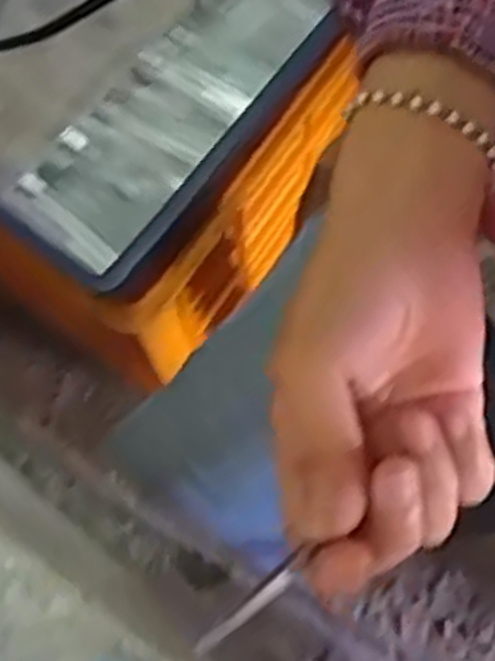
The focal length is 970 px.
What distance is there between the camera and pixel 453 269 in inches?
13.06

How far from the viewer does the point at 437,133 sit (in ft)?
1.097

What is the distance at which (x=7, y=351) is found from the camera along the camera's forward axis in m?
0.952

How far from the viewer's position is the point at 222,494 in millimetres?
473

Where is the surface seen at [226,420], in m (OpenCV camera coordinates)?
(-0.010, 0.042, 0.481)

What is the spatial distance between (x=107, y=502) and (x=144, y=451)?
0.086m

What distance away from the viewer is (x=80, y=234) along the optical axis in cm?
69.5

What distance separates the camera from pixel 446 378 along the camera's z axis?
33.2cm

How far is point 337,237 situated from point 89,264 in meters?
0.402

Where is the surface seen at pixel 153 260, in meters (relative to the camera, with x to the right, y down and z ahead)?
(-0.067, -0.052, 0.697)

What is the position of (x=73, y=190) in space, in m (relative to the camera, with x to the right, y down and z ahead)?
(-0.126, -0.103, 0.697)

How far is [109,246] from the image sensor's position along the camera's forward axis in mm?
698

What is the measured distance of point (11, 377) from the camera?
0.954 meters

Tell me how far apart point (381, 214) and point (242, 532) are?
0.204 m

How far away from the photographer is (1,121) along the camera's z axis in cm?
75.0
